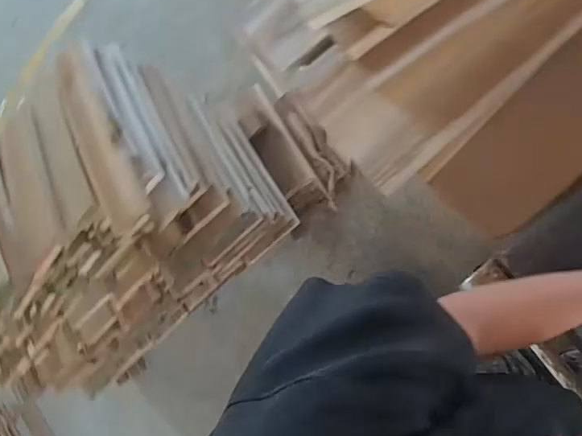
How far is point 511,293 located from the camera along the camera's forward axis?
1.333 ft

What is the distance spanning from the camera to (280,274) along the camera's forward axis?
1.541 m

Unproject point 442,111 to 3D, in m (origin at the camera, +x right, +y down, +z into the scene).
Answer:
(0.173, -0.125, 0.549)

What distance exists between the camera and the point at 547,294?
40.7 centimetres

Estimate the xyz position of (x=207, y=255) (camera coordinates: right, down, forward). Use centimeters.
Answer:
(-20.7, 8.9, 120.0)

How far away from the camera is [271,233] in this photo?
1.349 metres

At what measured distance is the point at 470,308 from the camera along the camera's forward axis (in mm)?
397

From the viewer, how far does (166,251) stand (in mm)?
1071

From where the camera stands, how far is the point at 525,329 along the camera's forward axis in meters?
0.400

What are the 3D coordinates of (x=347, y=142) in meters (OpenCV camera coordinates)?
(0.067, -0.090, 0.590)

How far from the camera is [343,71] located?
1.925ft

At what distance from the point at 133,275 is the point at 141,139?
0.376 m

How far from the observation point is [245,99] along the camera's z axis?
4.933ft
